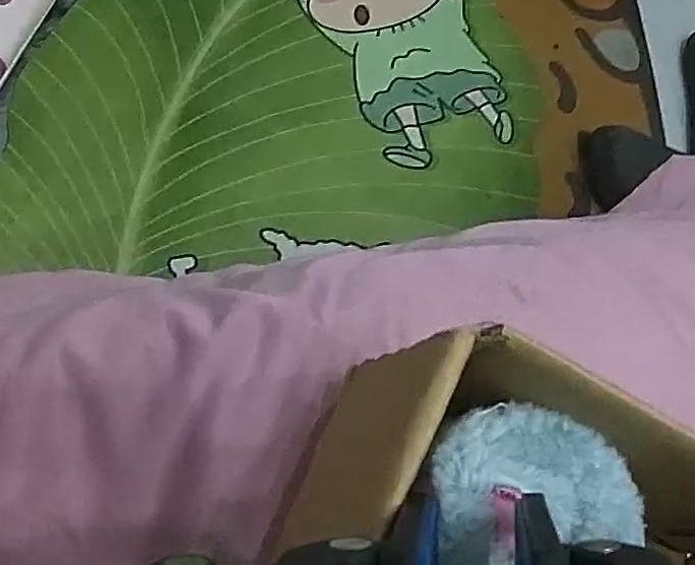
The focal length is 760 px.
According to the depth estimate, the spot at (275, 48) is 0.815 metres from the camera.
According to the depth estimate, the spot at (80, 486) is 0.209 metres from the camera.
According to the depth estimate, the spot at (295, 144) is 0.782 metres from the camera.
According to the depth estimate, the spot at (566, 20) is 0.953 metres from the camera.
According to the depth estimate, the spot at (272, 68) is 0.805 metres from the camera.
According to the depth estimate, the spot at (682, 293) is 0.296 metres from the camera.
